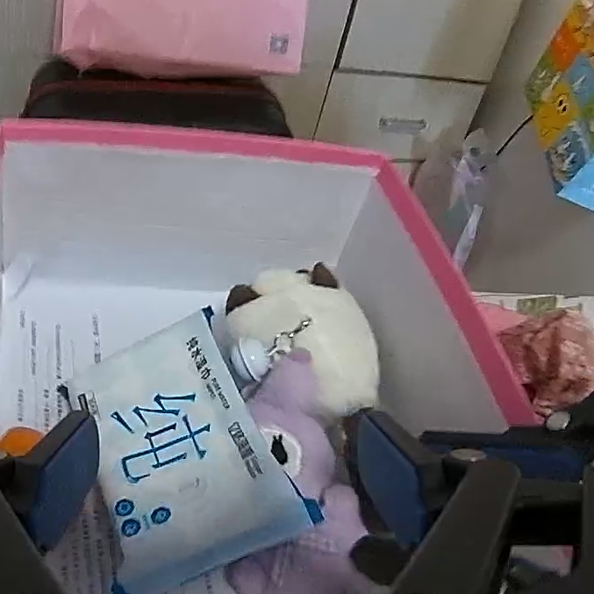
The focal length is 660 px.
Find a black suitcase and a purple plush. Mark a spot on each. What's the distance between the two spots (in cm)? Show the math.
Black suitcase: at (60, 92), depth ≈ 80.1 cm
Purple plush: at (309, 567), depth ≈ 24.6 cm
Difference in the image plane ≈ 42.4 cm
Depth difference = 80.1 − 24.6 = 55.5 cm
Distance = √(difference in the image plane² + depth difference²) = √(42.4² + 55.5²) = 69.8 cm
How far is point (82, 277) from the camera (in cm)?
36.4
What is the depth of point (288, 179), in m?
0.338
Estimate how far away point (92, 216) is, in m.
0.338
